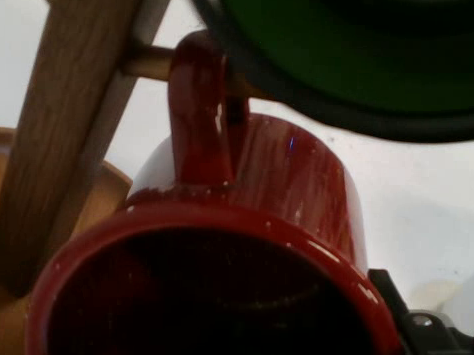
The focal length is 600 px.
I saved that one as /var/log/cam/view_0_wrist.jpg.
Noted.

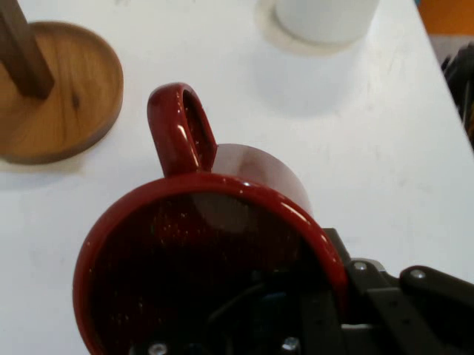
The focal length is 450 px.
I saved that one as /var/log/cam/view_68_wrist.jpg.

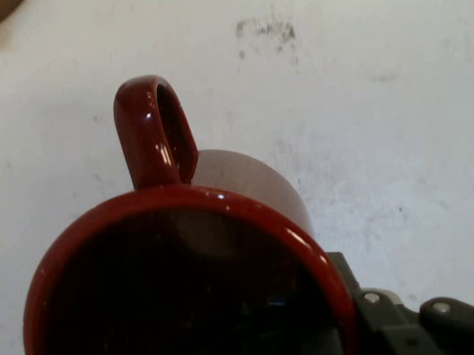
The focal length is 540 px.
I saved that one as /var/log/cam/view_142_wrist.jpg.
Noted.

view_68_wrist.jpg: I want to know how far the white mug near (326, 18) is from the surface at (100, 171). About 24 cm.
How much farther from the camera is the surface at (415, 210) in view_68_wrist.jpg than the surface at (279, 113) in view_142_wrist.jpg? 5 cm.
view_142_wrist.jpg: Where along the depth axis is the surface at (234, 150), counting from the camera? About 30 cm.
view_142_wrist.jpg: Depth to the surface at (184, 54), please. About 32 cm.
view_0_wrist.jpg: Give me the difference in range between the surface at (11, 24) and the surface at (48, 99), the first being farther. About 20 cm.
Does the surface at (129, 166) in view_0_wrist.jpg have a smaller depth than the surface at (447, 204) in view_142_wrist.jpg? Nope.
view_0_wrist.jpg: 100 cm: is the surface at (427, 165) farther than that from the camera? Nope.
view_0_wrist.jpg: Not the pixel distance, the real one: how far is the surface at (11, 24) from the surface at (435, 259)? About 31 cm.
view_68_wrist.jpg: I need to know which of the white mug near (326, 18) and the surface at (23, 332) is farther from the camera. The white mug near (326, 18).
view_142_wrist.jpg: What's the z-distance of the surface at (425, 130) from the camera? About 29 cm.
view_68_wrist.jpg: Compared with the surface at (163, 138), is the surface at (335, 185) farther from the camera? Yep.
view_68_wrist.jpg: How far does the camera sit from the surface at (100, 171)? About 37 cm.
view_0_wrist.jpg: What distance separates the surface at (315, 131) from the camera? About 44 cm.
